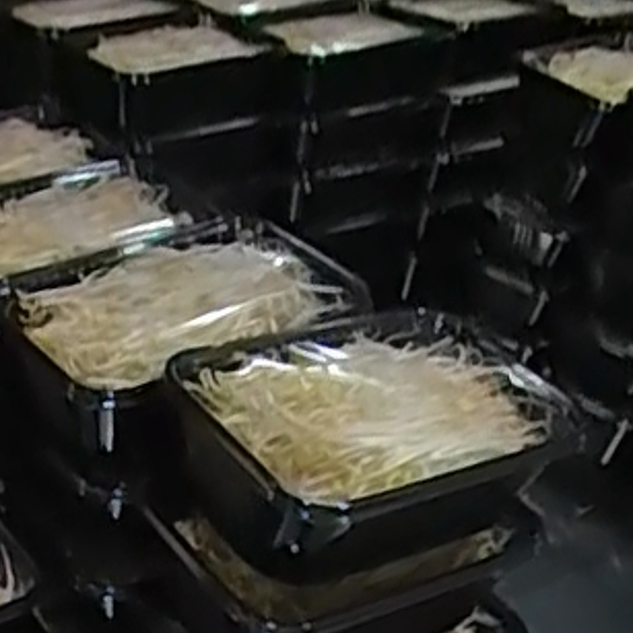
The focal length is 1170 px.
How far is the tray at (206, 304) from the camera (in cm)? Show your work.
Opposite edges: (35, 405), (310, 246)
Physical span ≈ 17.2 cm
Apparent span = √((310 - 35)² + (405 - 246)²) = 318 px
Distance = focal length × physical span / apparent span = 1170 × 17.2 / 318 = 63.3 cm
